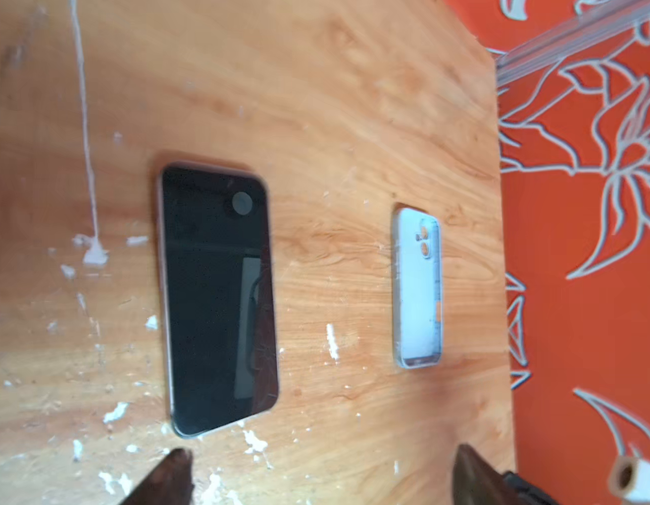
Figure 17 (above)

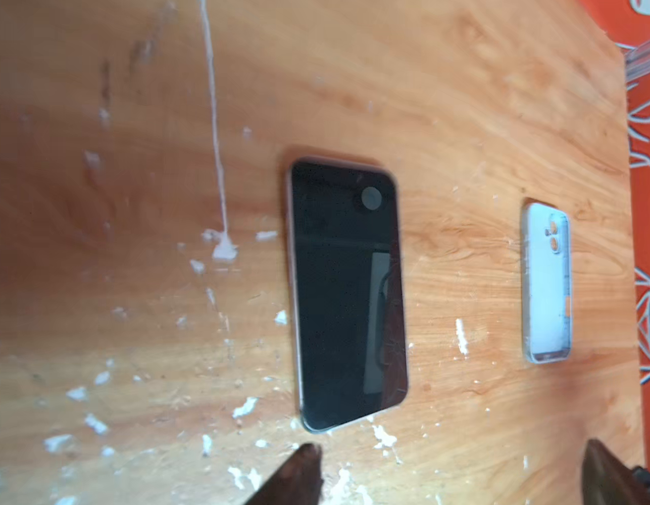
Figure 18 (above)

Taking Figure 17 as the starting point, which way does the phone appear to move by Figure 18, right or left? Right.
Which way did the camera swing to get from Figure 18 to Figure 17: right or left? Right.
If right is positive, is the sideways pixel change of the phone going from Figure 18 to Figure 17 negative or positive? Negative.
